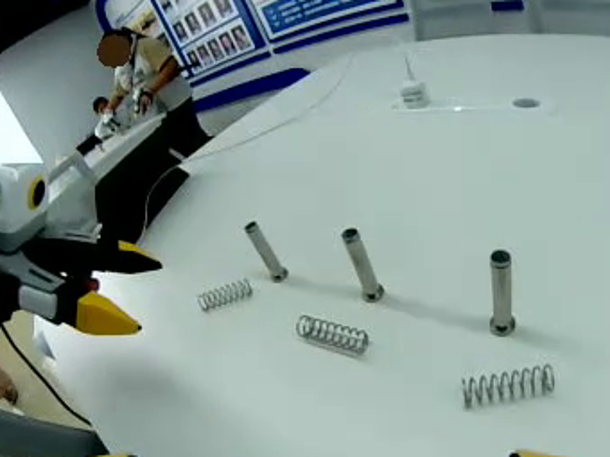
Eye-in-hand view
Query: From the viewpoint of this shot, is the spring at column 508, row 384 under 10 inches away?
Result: yes
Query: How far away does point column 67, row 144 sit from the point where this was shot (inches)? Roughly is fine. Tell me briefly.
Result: Depth: 148 inches.
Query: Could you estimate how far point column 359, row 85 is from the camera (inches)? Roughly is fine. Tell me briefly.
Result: Roughly 31 inches from the viewpoint.
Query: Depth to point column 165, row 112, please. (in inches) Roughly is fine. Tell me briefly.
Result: 86 inches or so.
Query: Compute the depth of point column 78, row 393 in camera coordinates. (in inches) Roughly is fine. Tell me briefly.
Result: 13 inches or so.
